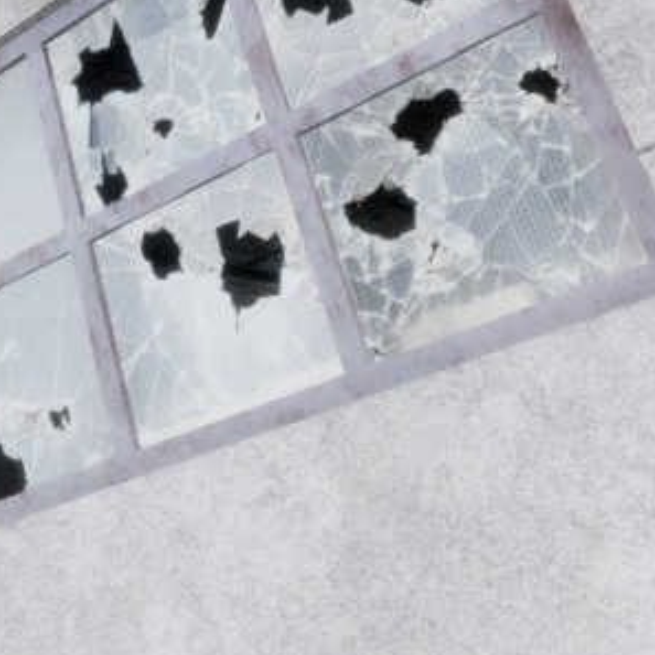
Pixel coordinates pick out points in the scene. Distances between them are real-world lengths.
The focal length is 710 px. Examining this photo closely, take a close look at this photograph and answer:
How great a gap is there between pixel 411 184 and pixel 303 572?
39.7ft

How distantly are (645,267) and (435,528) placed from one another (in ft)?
3.47

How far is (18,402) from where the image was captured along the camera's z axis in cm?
1793

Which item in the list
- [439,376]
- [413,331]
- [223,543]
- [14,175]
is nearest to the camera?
[439,376]

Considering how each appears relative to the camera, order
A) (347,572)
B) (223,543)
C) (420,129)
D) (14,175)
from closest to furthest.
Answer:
(347,572), (223,543), (14,175), (420,129)

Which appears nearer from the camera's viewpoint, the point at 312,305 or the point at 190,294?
the point at 190,294

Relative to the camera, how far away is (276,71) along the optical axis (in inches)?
105

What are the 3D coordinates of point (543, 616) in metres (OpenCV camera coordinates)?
(0.66, 0.83, 2.25)

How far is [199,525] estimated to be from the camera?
2840 mm

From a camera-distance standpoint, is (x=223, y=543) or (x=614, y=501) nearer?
(x=614, y=501)

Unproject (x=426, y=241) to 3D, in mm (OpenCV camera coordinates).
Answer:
(2670, -2354, 18363)

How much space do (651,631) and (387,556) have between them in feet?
2.67

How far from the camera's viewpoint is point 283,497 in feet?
8.73

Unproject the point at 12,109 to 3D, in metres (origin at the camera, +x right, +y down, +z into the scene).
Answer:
(-2.74, -1.95, 6.21)

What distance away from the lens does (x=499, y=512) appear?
2287 mm

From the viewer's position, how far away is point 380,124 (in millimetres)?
10913

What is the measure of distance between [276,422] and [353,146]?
9.35 m

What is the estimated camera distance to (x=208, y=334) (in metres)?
21.2

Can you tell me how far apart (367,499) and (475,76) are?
8.94 meters

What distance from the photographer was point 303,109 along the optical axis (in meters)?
2.60

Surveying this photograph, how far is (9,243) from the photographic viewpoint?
1041 cm

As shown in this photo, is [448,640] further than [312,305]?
No

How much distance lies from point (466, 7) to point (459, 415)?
616 centimetres
